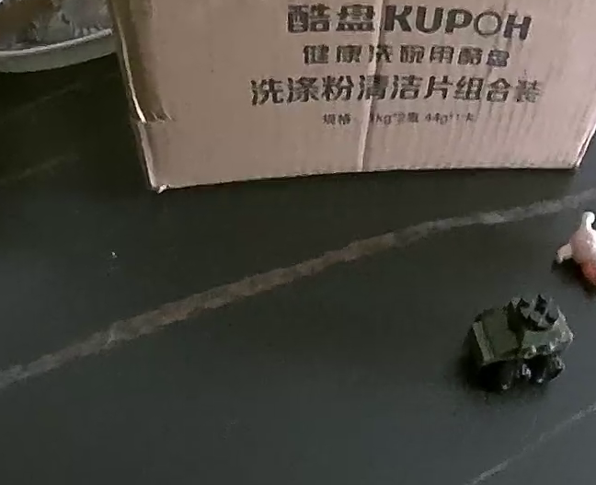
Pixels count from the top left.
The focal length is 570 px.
Operator: Which of these two is further from the camera: the point at (382, 121), the point at (83, 458)?
Robot: point at (382, 121)
Operator: camera to the point at (322, 86) distance pls
I need it in m. Leave out the unit.
Robot: 0.238
Operator: Depth comparison between the point at (580, 75) and the point at (313, 404): which is farther?
Robot: point at (580, 75)
Operator: Estimate the real-world distance between the point at (83, 458) and the point at (580, 75). I need it in m. Leave out the unit.
Robot: 0.273
Operator: distance from camera to the point at (349, 221), in m? Leave out the unit.
Robot: 0.262
Operator: i need the depth for the point at (550, 109)
I need it in m. Leave out the unit.
Robot: 0.259
Operator: I need the actual distance from the point at (313, 404) to the point at (349, 221), not the on-screen one. I need it in m. Leave out the unit.
Robot: 0.095
